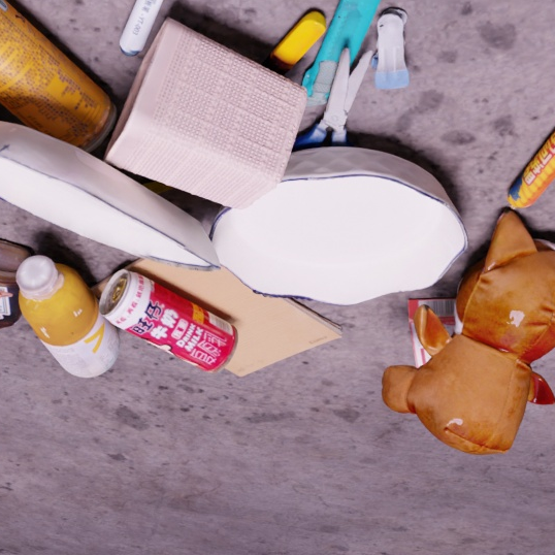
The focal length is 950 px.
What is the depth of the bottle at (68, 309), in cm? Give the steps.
Edge pixels: (26, 258), (105, 372)
True span ≈ 13.4 cm
Apparent span = √((105 - 26)² + (372 - 258)²) = 139 px
Distance from the camera = focal length × true span / apparent span = 950 × 13.4 / 139 = 91.6 cm
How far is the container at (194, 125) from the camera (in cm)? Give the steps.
Edge pixels: (131, 88), (290, 156)
True span ≈ 12.0 cm
Apparent span = √((290 - 131)² + (156 - 88)²) = 173 px
Distance from the camera = focal length × true span / apparent span = 950 × 12.0 / 173 = 65.9 cm
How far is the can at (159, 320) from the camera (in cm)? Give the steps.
Edge pixels: (103, 288), (232, 352)
True span ≈ 13.9 cm
Apparent span = √((232 - 103)² + (352 - 288)²) = 144 px
Distance from the camera = focal length × true span / apparent span = 950 × 13.9 / 144 = 91.7 cm
